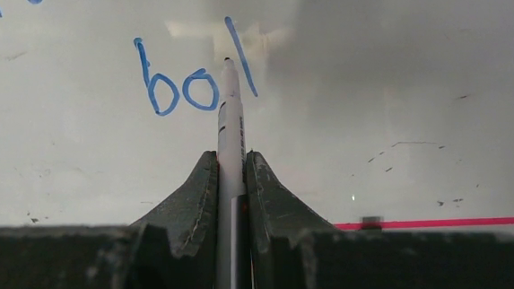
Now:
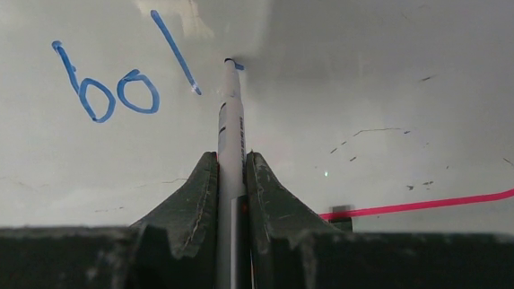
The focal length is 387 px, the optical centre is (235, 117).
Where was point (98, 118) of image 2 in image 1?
[161, 112]
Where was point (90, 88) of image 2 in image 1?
[159, 83]
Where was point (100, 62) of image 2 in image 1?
[172, 59]
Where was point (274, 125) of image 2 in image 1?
[318, 130]
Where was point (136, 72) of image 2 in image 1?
[203, 71]
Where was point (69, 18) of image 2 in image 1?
[153, 18]
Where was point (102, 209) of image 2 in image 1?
[147, 201]
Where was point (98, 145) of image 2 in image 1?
[155, 137]
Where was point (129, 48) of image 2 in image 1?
[200, 49]
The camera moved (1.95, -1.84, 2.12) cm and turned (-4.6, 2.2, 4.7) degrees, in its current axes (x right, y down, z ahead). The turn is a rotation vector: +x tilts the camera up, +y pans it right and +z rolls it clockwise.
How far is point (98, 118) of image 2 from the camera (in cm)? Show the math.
Same point in image 1: (161, 112)
Lens distortion: small
With the camera's turn undone = (161, 112) rotated by (4.6, -2.2, -4.7) degrees = (144, 87)
Parallax in x = 144 − 98 = 46 px
Pixels from centre = 144 − 235 = -91 px
Depth = (focal length × move right − pixels from centre × move ahead) ÷ parallax = (387 × 1.95 − (-91) × 2.12) ÷ 46 = (754.65 − (-192.92)) ÷ 46 = 947.57 ÷ 46 = 20.6 cm
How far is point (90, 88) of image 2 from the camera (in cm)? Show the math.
Same point in image 1: (159, 83)
Lens distortion: small
With the camera's turn undone = (159, 83) rotated by (4.6, -2.2, -4.7) degrees = (139, 58)
Parallax in x = 139 − 90 = 49 px
Pixels from centre = 139 − 235 = -96 px
Depth = (focal length × move right − pixels from centre × move ahead) ÷ parallax = (387 × 1.95 − (-96) × 2.12) ÷ 49 = (754.65 − (-203.52)) ÷ 49 = 958.17 ÷ 49 = 19.6 cm
